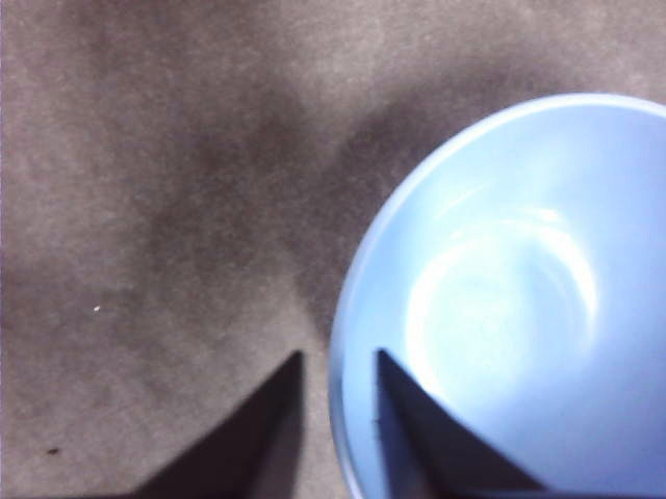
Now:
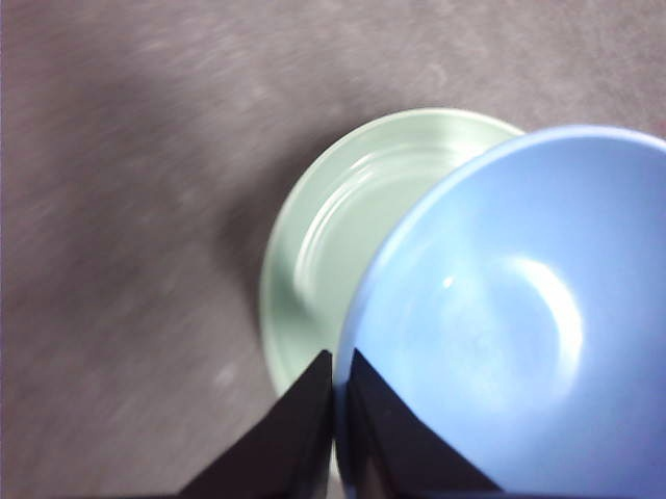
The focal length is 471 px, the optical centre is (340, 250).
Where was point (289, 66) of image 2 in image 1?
out of view
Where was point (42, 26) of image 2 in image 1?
out of view
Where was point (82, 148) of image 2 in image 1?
out of view
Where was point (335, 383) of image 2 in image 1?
on the gripper
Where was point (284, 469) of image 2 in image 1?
on the gripper
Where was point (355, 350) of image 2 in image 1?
on the gripper
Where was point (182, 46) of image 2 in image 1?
out of view
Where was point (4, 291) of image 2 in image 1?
out of view
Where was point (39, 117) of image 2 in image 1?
out of view
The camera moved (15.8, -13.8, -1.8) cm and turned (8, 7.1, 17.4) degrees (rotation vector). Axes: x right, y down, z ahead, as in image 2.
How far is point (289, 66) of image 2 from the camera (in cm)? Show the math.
In image 1: out of view, so can't triangulate
Estimated depth ≈ 27.1 cm
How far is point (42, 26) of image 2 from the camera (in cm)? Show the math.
In image 1: out of view, so can't triangulate
Estimated depth ≈ 24.3 cm
